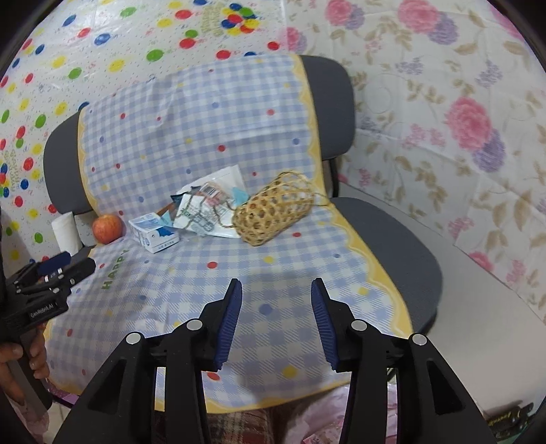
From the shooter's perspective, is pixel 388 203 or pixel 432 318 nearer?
pixel 432 318

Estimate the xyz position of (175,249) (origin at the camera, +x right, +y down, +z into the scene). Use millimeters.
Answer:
(-173, 28, 338)

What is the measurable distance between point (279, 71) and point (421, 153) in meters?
0.370

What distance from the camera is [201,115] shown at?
1.219ft

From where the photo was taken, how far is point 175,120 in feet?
1.188

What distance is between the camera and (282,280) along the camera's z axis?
0.270 m

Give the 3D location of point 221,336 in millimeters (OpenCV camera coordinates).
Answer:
(-21, 42, 75)

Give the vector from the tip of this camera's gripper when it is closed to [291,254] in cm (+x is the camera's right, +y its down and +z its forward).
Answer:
(2.4, -0.4, 18.4)

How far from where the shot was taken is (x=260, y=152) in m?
0.426

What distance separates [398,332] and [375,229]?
0.191 metres

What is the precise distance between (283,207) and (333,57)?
20.48 inches

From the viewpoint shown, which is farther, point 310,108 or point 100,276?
point 310,108

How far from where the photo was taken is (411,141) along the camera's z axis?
0.382 metres

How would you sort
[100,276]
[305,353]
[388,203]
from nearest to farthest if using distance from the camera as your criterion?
[305,353]
[100,276]
[388,203]

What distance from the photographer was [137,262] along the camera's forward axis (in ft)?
0.996

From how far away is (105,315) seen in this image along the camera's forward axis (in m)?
0.212

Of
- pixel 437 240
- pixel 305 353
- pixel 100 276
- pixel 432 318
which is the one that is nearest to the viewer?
pixel 305 353

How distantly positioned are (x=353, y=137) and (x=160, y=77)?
1.534 feet

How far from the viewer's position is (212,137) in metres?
0.394

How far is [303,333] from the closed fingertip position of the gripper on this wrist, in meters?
0.108

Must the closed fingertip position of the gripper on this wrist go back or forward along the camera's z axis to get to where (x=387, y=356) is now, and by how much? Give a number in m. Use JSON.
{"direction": "back", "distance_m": 0.068}

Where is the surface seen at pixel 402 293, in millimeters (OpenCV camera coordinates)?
(164, 77, 226)

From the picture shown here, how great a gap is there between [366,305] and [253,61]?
514mm

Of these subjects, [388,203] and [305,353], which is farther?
[388,203]

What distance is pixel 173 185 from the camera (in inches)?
16.64

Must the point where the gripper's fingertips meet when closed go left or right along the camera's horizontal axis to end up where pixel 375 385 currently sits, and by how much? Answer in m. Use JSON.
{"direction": "right", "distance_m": 0.029}

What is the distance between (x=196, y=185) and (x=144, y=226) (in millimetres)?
129
